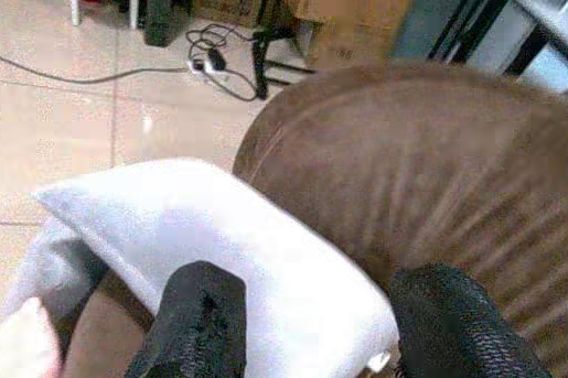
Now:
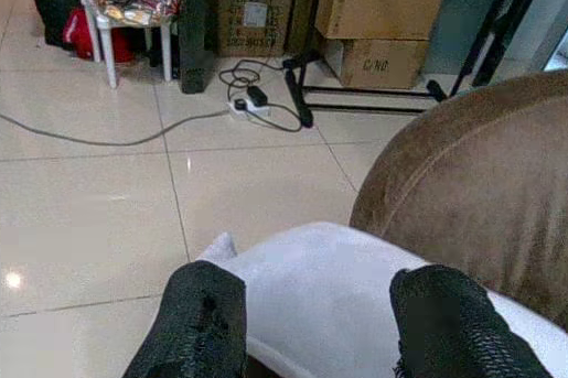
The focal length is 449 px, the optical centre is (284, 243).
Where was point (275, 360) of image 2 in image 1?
[111, 262]
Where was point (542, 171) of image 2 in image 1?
[390, 145]
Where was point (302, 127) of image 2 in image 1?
[256, 98]
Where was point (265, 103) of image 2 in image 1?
[223, 68]
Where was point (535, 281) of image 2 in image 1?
[379, 246]
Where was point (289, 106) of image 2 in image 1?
[248, 76]
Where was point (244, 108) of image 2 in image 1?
[201, 69]
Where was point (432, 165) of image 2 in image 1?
[297, 124]
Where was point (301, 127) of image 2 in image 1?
[255, 97]
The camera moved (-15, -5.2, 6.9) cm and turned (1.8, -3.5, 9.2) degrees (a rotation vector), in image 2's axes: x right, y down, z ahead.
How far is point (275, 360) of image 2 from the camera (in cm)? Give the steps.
Match in image 1: (111, 262)
Lens distortion: small
With the camera's turn undone = (111, 262) rotated by (-1.8, 3.5, -9.2) degrees = (148, 300)
Parallax in x = 148 − 275 = -127 px
Pixels from centre = 148 − 284 = -136 px
Depth = (focal length × move right − pixels from centre × move ahead) / parallax = (449 × (-15) − (-136) × 6.9) / (-127) = (-6735 − (-938.4)) / (-127) = -5796.6 / (-127) = 45.6 cm
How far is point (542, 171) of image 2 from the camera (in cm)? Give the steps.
Match in image 1: (390, 145)
Lens distortion: small
With the camera's turn undone = (390, 145) rotated by (-1.8, 3.5, -9.2) degrees = (402, 140)
Parallax in x = 402 − 542 = -140 px
Pixels from centre = 402 − 284 = 118 px
Depth = (focal length × move right − pixels from centre × move ahead) / parallax = (449 × (-15) − 118 × 6.9) / (-140) = (-6735 − 814.2) / (-140) = -7549.2 / (-140) = 53.9 cm
